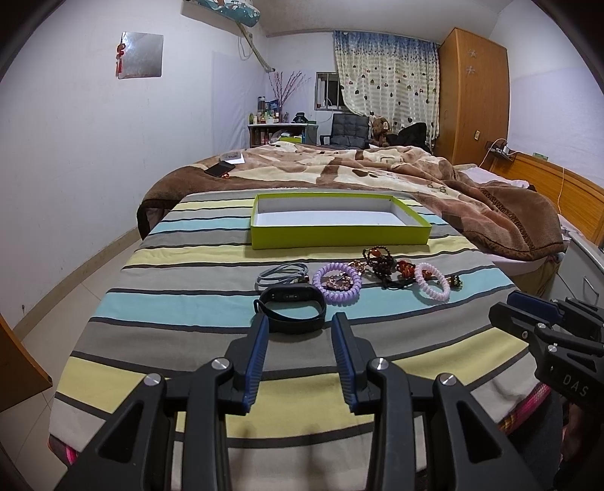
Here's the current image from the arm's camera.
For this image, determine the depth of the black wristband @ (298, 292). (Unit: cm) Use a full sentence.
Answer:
The z-distance from the camera to the black wristband @ (298, 292) is 22.7 cm.
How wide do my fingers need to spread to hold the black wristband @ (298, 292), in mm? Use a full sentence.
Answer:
The real-world width of the black wristband @ (298, 292) is close to 67 mm.
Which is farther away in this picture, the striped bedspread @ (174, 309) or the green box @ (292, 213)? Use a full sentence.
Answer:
Between the striped bedspread @ (174, 309) and the green box @ (292, 213), the more distant from the lens is the green box.
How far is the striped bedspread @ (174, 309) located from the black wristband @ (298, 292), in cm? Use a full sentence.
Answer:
The vector from the striped bedspread @ (174, 309) to the black wristband @ (298, 292) has a length of 12.9 cm.
